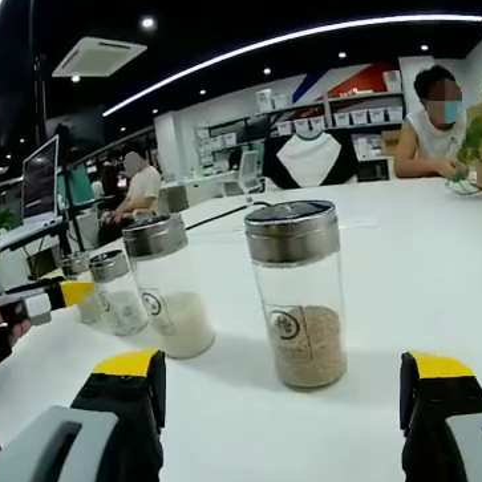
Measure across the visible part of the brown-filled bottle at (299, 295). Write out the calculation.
True size: about 4.8 cm
Endpoints: (261, 300), (341, 290)
Apparent size = sqrt((341 - 261)^2 + (300 - 290)^2) = 81 px
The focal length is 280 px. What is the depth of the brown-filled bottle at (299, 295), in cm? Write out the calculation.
Distance from the camera = focal length * true size / apparent size = 280 * 4.8 / 81 = 16.6 cm
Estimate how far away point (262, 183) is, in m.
3.668
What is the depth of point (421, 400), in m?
0.068
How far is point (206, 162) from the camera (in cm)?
590.8
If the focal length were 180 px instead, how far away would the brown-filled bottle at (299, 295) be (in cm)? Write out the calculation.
Distance from the camera = focal length * true size / apparent size = 180 * 4.8 / 81 = 10.7 cm
